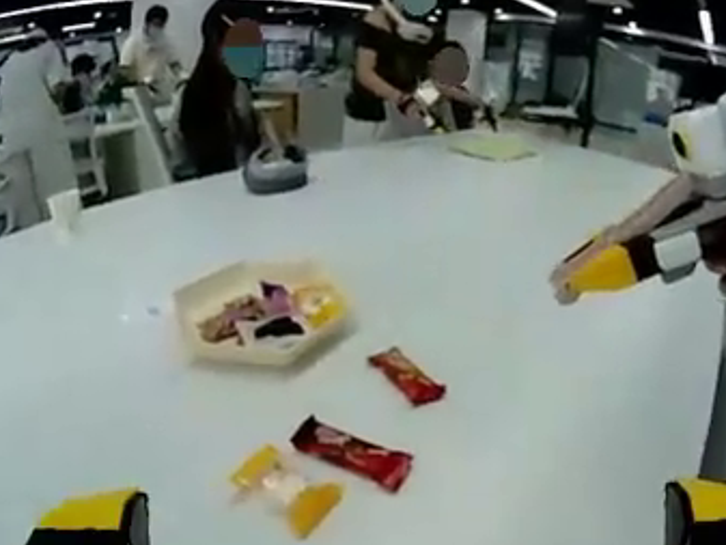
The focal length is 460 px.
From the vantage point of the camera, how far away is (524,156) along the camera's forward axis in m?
1.485

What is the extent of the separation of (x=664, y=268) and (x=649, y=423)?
0.196m

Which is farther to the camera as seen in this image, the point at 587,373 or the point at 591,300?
the point at 591,300

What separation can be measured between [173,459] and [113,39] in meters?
6.236

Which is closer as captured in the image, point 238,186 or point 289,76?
point 238,186

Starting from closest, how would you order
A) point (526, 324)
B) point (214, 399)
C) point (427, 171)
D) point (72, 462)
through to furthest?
point (72, 462)
point (214, 399)
point (526, 324)
point (427, 171)

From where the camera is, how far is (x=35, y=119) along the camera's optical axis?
1714 millimetres

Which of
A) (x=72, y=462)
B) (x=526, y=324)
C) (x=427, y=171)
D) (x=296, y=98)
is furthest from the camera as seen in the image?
(x=296, y=98)

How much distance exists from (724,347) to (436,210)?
60.2 cm

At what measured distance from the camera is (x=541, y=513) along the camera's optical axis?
0.943ft

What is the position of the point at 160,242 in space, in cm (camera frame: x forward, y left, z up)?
(74.8, 35.7, 5.3)

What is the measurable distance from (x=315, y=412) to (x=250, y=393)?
6.8 cm

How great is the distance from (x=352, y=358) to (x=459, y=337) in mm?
126

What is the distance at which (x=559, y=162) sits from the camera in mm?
1436

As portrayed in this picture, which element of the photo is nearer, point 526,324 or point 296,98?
point 526,324

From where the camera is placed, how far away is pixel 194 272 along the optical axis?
0.645m

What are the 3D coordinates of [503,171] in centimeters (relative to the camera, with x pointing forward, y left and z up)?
(126.2, -40.3, 29.6)

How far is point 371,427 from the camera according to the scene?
1.242 ft

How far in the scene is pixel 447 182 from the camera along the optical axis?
1114mm

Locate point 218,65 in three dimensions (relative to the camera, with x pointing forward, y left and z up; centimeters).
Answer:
(130.1, 46.9, 65.5)

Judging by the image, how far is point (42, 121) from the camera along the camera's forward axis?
173.8 centimetres

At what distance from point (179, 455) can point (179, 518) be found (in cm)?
6.4

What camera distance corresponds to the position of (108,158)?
8.454 ft
